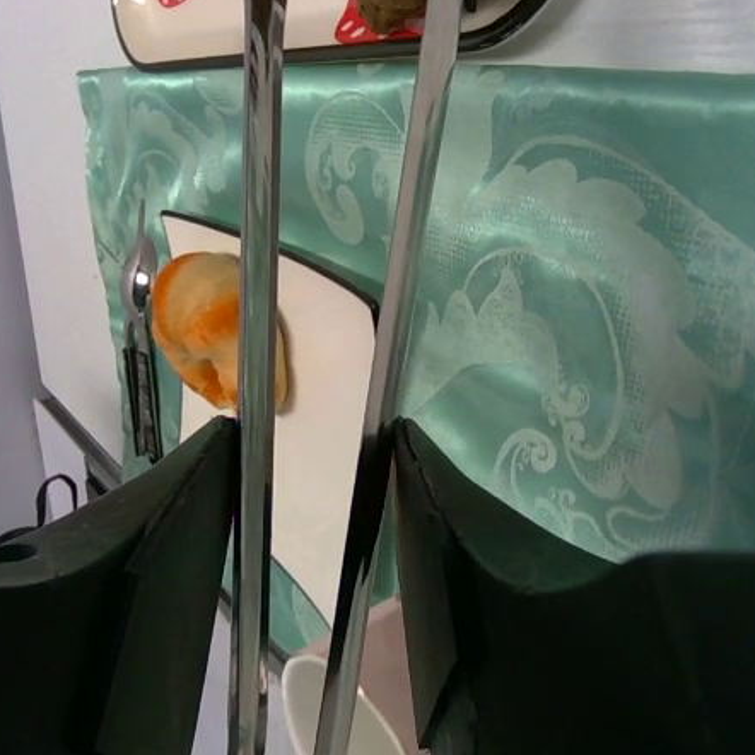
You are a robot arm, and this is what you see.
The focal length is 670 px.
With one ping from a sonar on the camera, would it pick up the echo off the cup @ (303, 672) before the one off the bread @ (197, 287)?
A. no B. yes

B. yes

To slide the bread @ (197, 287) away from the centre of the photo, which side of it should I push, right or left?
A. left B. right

B. right

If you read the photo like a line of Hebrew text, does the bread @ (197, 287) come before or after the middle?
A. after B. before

A. after

